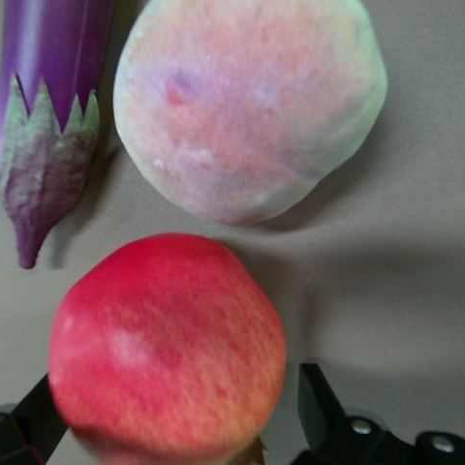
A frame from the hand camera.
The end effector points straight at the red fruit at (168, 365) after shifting 3 mm left and 31 mm up.
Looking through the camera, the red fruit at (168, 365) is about 102 mm away.
